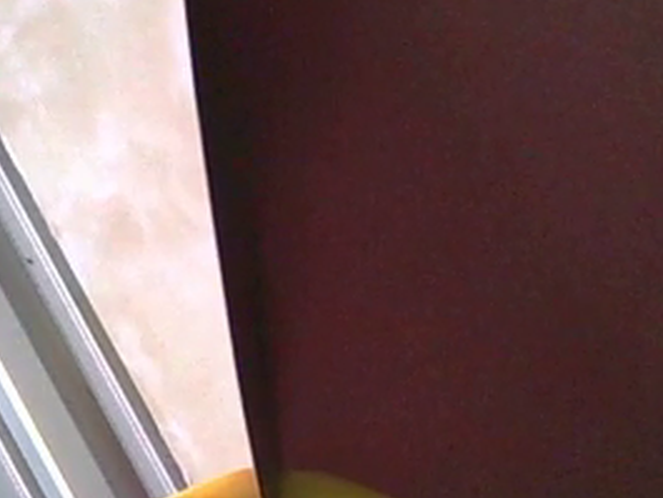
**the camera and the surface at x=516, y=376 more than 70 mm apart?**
Yes

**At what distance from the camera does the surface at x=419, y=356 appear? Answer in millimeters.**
Approx. 142 mm

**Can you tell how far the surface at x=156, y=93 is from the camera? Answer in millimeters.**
Approx. 158 mm

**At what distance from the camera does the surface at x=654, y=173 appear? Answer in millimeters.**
Approx. 116 mm

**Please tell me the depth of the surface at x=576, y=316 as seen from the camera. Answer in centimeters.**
Approx. 12.8 cm

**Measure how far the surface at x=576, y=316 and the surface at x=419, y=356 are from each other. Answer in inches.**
Approx. 1.0 in

